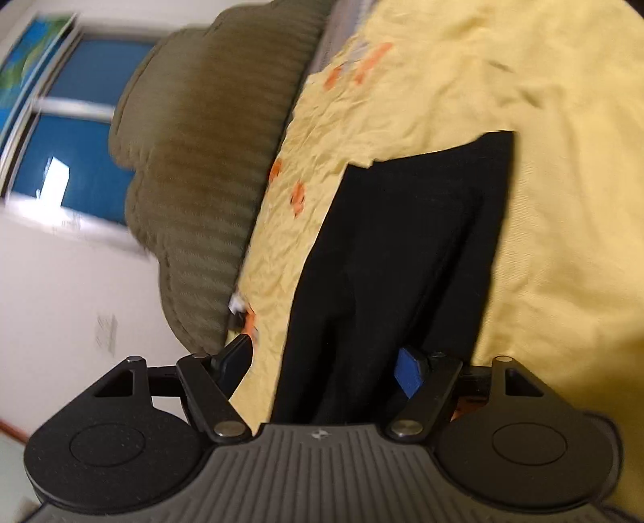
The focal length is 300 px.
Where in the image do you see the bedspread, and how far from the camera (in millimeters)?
(564, 201), 78 millimeters

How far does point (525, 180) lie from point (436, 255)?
0.051 meters

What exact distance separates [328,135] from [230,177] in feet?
2.772

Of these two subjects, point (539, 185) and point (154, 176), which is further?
point (154, 176)

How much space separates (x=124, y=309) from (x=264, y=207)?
0.776 m

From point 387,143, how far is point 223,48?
54.63 inches

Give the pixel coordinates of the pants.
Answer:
(403, 262)

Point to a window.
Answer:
(81,121)

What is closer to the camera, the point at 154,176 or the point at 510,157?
the point at 510,157

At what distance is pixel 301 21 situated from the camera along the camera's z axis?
1.205 m

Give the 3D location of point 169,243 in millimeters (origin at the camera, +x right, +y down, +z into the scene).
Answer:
(-598, -115, 1063)

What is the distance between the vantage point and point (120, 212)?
1059 mm

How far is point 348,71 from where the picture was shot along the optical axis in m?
0.411

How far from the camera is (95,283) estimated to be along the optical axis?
1.007 metres

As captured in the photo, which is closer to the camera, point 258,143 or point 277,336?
point 277,336

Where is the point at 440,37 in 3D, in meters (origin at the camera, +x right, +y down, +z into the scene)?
(0.088, -0.178, 0.163)

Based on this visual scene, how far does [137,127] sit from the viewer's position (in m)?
0.977

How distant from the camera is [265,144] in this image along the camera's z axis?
3.851 feet

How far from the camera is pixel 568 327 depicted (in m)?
0.070

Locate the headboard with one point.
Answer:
[209,181]

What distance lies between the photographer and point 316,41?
4.058ft
